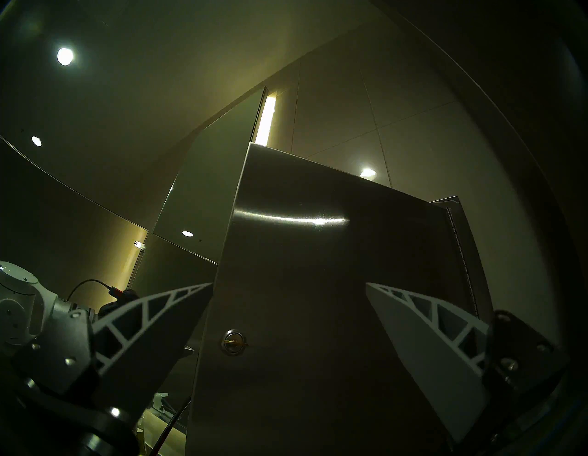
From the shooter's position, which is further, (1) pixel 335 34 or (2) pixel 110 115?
(2) pixel 110 115

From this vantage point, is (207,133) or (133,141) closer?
(207,133)

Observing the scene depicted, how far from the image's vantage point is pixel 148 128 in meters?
1.601

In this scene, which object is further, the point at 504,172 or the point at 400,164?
the point at 400,164

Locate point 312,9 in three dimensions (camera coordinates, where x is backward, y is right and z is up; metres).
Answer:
(-1.001, 0.121, 1.152)

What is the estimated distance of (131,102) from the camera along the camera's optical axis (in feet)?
4.599

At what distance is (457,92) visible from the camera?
51.7 centimetres

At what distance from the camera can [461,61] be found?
0.247 m

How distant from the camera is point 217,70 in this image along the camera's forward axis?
128.6cm

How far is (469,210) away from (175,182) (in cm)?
130.6

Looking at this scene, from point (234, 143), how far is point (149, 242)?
658 millimetres

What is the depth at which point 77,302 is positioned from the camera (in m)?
0.862

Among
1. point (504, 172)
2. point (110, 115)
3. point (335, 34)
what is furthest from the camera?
point (110, 115)

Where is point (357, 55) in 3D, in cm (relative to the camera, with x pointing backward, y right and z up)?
(-89.6, 29.8, 75.5)

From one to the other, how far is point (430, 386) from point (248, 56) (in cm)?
161.0

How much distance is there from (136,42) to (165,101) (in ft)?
1.441

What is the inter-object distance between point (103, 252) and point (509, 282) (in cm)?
146.6

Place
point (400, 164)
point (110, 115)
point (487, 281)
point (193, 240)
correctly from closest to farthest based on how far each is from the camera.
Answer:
point (487, 281) → point (400, 164) → point (193, 240) → point (110, 115)

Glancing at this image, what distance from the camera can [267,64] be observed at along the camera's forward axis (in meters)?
1.274

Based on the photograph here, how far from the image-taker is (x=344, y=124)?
0.715 metres

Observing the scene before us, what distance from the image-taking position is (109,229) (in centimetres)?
103.6

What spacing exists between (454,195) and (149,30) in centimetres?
166.7

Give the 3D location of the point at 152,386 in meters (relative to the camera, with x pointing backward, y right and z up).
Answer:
(-0.064, -0.046, -0.053)
